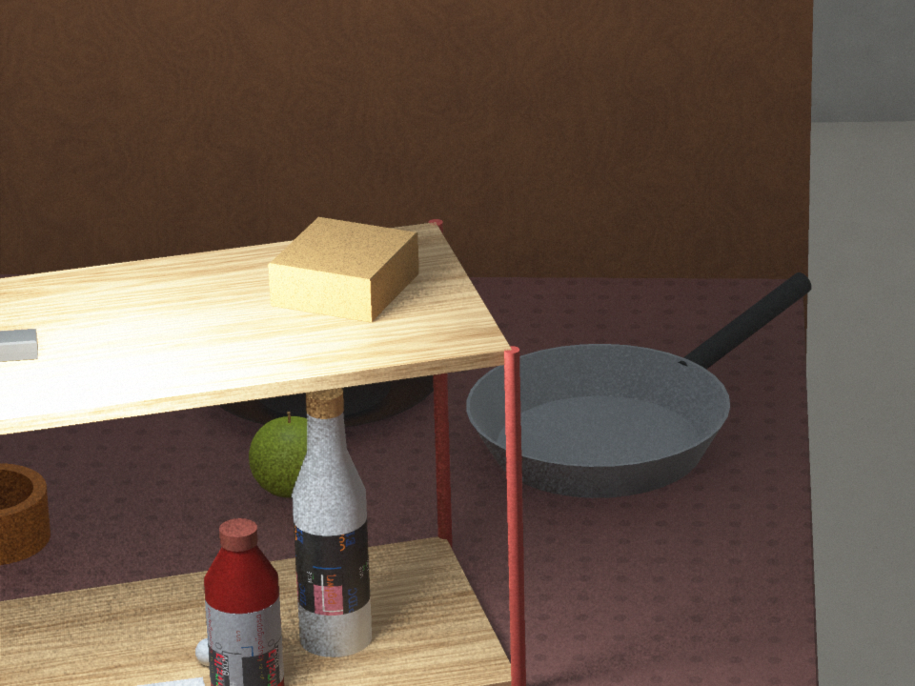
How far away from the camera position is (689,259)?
3.914 metres

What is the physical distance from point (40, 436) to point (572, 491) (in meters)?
0.509

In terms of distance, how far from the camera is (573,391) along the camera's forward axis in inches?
137.47

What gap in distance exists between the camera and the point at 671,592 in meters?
3.177

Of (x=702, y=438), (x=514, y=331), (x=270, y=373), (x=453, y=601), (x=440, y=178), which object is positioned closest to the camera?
(x=270, y=373)

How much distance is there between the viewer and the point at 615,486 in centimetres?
331.2

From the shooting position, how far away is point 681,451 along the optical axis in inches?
130.19

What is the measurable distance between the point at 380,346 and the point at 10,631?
0.449m

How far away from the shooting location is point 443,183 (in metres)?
3.893

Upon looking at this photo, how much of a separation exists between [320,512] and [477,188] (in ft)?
3.082

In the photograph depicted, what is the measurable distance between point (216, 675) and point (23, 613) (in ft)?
0.761

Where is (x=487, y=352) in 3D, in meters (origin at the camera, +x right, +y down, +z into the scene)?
(0.023, 0.007, 2.897)

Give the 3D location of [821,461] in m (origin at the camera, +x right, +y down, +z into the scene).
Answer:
(0.515, 0.168, 5.284)

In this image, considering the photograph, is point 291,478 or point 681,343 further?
point 681,343

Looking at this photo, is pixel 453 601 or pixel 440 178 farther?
pixel 440 178

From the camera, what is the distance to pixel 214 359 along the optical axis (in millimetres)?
2897

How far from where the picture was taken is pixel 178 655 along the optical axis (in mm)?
3081
